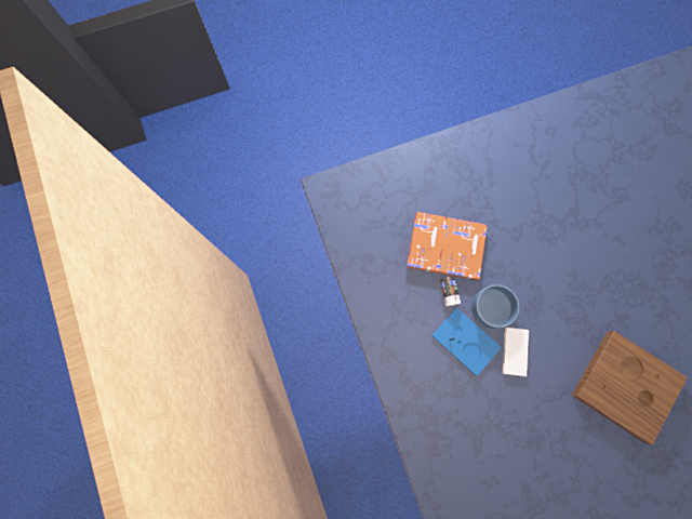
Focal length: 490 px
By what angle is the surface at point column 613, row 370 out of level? 0 degrees
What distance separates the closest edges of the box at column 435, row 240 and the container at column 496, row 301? 2.3 cm
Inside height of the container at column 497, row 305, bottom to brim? 4.2 cm
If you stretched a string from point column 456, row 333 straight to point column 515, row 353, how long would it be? 13.0 cm
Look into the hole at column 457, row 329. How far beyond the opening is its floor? 0.4 cm
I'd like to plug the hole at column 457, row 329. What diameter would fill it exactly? 1.9 cm
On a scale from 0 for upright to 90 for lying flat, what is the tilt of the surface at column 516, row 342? 90 degrees
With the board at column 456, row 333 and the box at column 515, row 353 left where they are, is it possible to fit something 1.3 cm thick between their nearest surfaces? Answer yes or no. no
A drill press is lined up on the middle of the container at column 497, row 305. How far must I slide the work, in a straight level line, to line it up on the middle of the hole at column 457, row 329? 9.3 cm
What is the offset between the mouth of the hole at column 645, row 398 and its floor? 1.3 cm
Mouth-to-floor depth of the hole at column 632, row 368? 0.8 cm
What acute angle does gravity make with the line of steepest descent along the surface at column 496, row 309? 90 degrees
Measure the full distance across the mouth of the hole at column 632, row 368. 5.0 cm
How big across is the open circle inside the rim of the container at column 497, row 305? 8.6 cm
